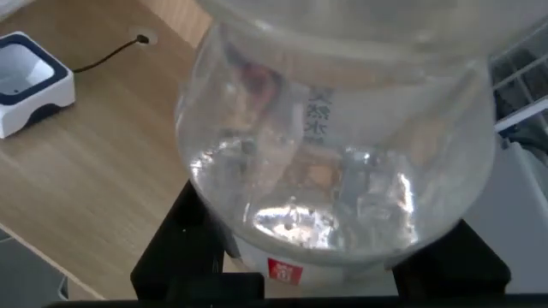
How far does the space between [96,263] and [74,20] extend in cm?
39.6

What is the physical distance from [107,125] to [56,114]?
6.7cm

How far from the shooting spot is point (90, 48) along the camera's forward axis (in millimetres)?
459

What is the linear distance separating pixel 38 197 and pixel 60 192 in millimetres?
22

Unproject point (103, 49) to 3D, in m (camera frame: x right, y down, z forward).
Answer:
(-0.287, -0.176, 0.469)

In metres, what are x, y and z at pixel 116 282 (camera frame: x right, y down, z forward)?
(-0.193, 0.161, 0.343)

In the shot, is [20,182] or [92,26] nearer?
[20,182]

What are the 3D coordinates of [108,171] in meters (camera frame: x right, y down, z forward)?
(-0.233, 0.027, 0.395)

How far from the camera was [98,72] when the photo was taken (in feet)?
1.465

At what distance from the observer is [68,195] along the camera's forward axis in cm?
36.1

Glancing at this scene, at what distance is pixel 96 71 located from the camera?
1.463ft

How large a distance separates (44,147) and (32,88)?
7.9cm

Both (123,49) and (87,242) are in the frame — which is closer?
(87,242)

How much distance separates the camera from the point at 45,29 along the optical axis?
1.421ft

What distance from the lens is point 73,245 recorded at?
34.1 centimetres

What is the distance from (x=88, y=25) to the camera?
0.475 m

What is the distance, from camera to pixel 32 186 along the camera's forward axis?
347 mm

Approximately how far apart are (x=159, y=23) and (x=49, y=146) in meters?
0.317

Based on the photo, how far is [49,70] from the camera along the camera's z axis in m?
0.379

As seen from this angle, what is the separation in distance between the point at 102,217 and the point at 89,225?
1.7 centimetres

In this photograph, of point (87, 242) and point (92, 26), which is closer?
point (87, 242)
